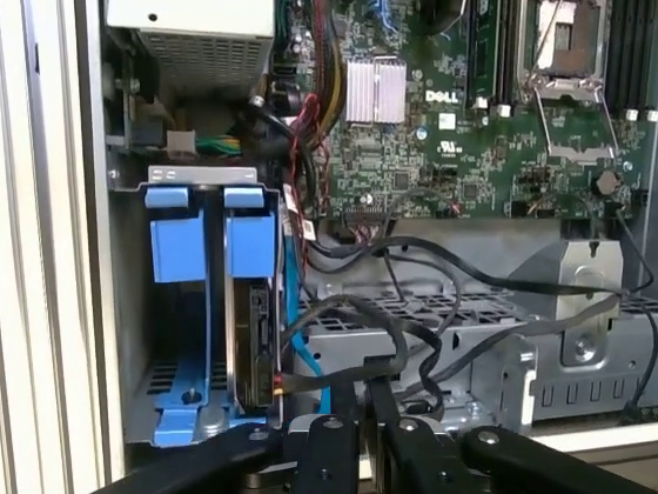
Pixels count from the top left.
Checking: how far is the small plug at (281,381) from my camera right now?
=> 8.2 in
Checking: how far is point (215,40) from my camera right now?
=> 7.2 in
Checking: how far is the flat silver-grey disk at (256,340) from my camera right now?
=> 8.3 in
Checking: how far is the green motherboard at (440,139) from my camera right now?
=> 14.1 in
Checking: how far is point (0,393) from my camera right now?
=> 12.7 in
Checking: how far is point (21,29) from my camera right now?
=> 11.8 in
